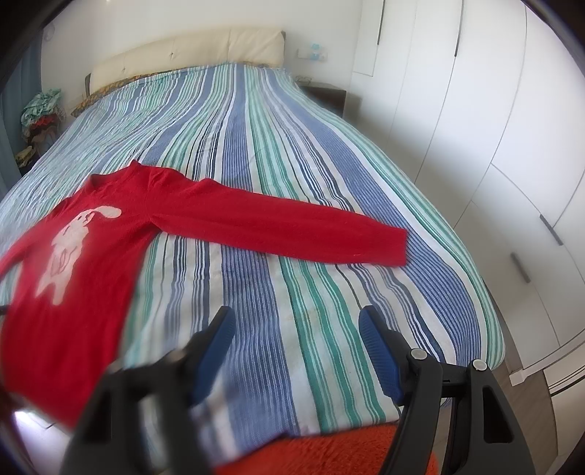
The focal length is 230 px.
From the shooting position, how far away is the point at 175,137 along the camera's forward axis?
0.501 meters

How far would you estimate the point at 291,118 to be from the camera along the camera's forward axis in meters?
0.592

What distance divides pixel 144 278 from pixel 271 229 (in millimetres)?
170

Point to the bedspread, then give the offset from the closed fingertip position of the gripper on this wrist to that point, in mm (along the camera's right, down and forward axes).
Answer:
(293, 146), offset (-6, -263, 319)

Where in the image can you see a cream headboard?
[189,50]

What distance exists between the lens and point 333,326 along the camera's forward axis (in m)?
0.190

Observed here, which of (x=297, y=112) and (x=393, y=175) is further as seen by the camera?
(x=297, y=112)

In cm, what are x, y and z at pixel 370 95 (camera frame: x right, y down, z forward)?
(58.3, -122.5, 138.5)

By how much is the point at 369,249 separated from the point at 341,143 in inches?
11.46

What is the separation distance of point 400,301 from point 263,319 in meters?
0.136

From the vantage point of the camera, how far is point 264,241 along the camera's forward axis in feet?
0.894

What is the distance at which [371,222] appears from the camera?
296mm

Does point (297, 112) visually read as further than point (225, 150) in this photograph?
Yes

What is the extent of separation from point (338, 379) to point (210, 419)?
0.343 feet

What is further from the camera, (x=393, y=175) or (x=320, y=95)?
(x=320, y=95)

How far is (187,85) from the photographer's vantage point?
1.020 meters

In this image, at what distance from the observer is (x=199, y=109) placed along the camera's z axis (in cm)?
77.6

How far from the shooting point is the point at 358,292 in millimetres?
220

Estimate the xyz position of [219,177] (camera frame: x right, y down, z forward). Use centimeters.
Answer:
(-13.5, -13.5, 37.5)
